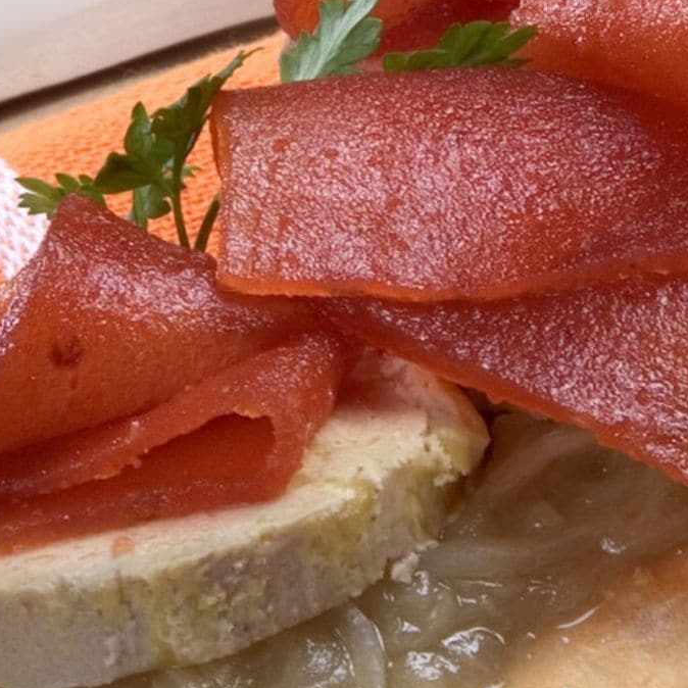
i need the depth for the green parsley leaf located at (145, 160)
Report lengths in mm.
216 millimeters
